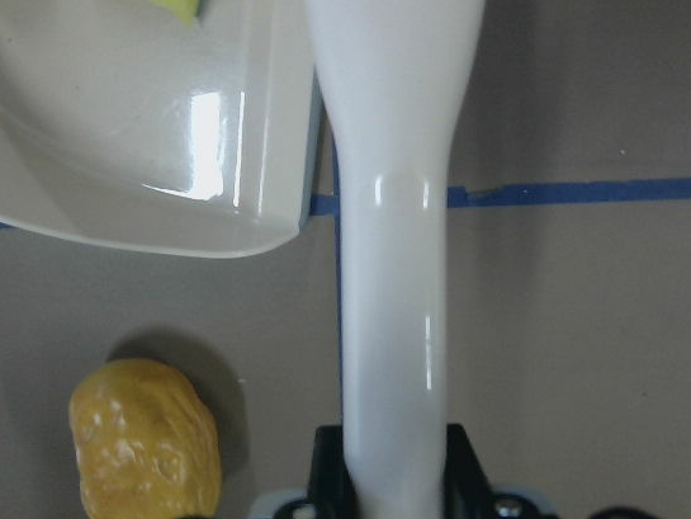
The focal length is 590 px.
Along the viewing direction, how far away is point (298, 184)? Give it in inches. about 10.1 in
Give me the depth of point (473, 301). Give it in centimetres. about 28.4 cm
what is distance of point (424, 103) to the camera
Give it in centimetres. about 11.6 cm
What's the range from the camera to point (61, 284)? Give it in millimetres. about 278 mm
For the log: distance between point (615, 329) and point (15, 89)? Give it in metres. about 0.296 m
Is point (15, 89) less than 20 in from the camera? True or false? true
